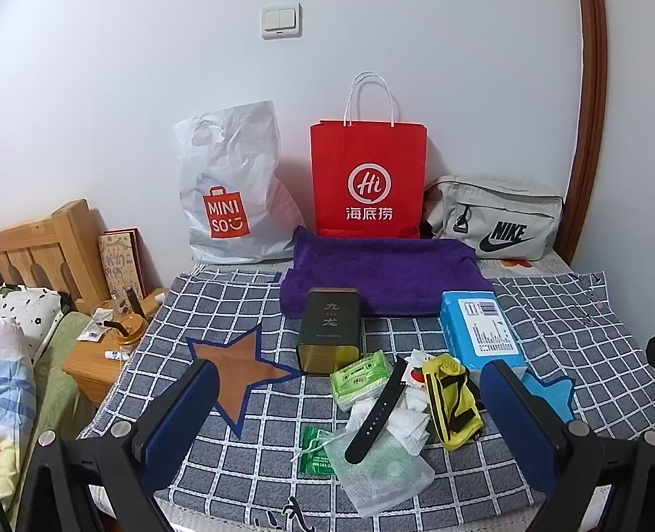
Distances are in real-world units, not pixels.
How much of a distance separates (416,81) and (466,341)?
0.56 metres

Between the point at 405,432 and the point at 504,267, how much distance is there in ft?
1.59

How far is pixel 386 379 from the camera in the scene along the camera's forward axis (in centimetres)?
32.9

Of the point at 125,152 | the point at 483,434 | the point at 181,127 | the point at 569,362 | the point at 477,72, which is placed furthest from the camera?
the point at 125,152

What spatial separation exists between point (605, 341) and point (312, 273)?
573 millimetres

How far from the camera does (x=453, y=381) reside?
30.6 cm

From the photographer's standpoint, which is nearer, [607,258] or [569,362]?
[569,362]

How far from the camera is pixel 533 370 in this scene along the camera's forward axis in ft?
1.21

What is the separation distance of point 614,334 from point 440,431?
0.44 meters

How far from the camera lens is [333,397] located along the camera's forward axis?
0.37 metres

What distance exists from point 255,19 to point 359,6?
0.23 m

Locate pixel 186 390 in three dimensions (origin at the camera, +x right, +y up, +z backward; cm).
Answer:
(-4.5, -3.8, -8.5)

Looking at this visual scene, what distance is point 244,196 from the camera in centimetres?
53.7

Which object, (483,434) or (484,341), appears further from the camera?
(484,341)

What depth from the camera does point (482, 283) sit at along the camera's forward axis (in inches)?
20.16

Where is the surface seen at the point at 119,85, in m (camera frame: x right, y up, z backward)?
(-0.565, 0.480, -0.588)

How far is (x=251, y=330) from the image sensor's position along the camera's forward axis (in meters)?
0.48

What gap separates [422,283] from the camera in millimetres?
567

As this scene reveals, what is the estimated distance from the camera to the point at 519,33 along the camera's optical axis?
487 millimetres

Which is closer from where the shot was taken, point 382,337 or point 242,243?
point 382,337

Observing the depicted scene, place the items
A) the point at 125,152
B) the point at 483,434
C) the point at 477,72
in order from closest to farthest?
1. the point at 483,434
2. the point at 477,72
3. the point at 125,152

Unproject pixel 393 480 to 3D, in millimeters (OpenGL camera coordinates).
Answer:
(63, -218, -258)

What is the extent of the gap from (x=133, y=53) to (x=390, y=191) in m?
0.75
